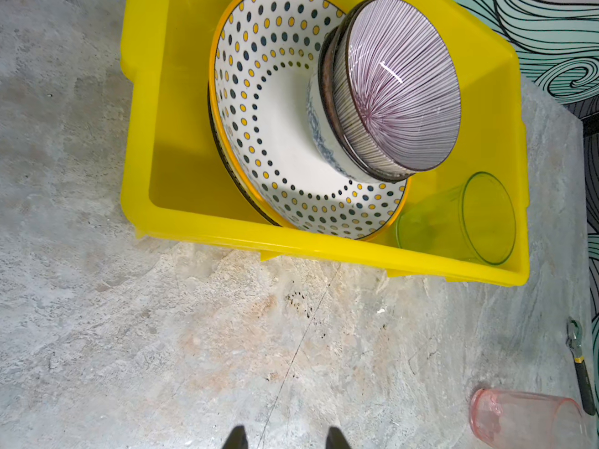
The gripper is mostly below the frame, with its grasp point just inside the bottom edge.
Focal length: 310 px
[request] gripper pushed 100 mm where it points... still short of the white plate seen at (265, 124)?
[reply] yes
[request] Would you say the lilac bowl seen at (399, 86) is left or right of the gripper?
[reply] right
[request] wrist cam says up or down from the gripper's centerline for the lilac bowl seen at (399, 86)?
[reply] up
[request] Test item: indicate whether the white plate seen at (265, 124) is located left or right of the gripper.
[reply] left
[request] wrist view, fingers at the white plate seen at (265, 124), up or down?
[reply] up
